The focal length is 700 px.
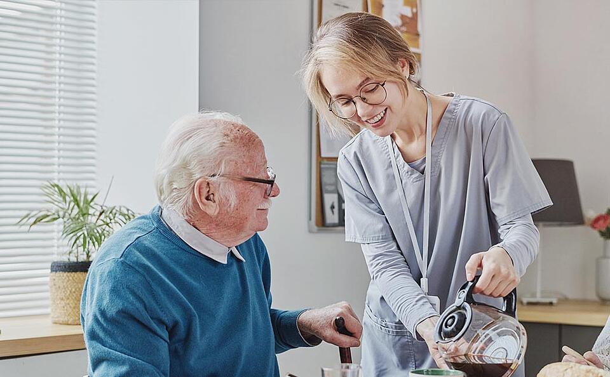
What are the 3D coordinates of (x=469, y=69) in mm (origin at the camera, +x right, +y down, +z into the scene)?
(840, -607, 3553)

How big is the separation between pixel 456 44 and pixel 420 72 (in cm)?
27

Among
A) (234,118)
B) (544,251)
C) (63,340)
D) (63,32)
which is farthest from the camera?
(544,251)

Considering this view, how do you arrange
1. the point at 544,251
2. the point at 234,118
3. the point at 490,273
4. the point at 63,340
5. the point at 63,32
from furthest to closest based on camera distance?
1. the point at 544,251
2. the point at 63,32
3. the point at 63,340
4. the point at 234,118
5. the point at 490,273

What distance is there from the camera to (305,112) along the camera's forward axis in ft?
9.71

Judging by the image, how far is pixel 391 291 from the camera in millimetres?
1635

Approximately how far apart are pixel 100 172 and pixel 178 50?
55cm

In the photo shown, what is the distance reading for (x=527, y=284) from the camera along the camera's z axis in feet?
12.0

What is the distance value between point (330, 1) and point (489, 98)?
3.59 feet

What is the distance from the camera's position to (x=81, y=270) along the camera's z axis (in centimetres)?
229

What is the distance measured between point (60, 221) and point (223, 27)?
0.97 metres

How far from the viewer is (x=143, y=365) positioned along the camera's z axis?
1228 mm

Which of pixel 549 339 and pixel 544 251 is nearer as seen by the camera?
pixel 549 339

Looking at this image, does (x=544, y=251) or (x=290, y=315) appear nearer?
(x=290, y=315)

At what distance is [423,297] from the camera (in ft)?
5.09

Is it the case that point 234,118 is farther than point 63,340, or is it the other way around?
point 63,340

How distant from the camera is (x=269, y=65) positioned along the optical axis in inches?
112

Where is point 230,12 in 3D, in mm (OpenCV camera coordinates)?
(-290, -691, 2734)

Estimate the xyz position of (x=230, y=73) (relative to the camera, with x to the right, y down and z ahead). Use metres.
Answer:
(-0.29, -0.45, 2.73)

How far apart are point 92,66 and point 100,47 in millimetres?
87

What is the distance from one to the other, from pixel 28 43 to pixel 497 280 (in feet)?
6.63

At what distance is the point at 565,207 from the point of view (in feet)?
10.7

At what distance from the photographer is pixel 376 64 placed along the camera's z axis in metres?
1.54
